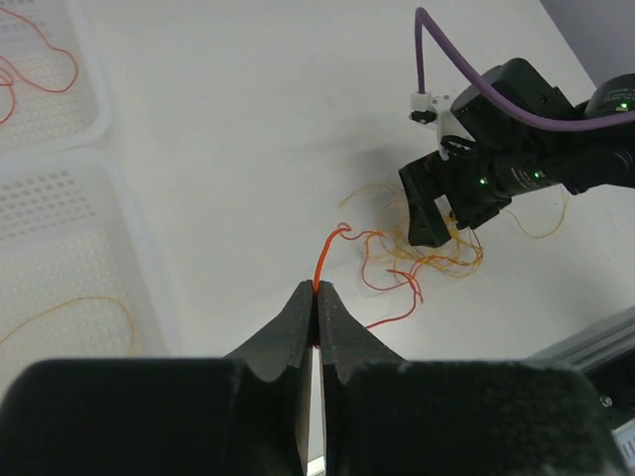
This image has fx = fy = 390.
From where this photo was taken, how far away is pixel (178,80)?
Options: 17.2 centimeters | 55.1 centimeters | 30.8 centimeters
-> 55.1 centimeters
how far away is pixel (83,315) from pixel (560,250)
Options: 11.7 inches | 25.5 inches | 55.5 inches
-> 25.5 inches
